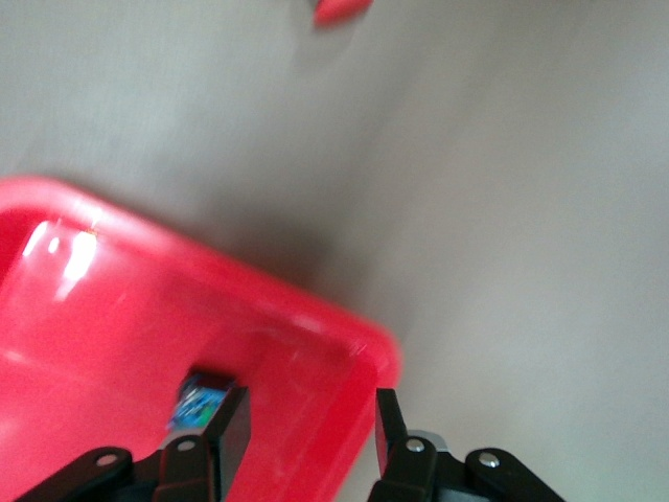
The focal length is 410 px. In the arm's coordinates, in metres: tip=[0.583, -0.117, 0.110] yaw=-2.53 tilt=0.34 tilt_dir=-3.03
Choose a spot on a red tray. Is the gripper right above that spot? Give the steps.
Red tray: pixel (115, 303)
Where the gripper would land: (272, 311)
Gap right in the picture ≈ -0.091 m
Gap up in the picture ≈ 0.019 m
Picture right, in the arm's axes = (cos(yaw), sin(yaw)) = (cos(-2.53), sin(-2.53)) = (-0.819, -0.574)
Picture up, in the arm's axes = (-sin(yaw), cos(yaw)) = (0.574, -0.819)
Move = gap right × picture right + gap up × picture up = -0.091 × (-0.819, -0.574) + 0.019 × (0.574, -0.819) = (0.085, 0.037) m
Target = tip + move = (0.583, -0.117) + (0.085, 0.037) = (0.668, -0.080) m
Distance to move = √(0.085² + 0.037²) = 0.093 m
Lined up (within 0.02 m)? 0.093 ≥ 0.02, so no
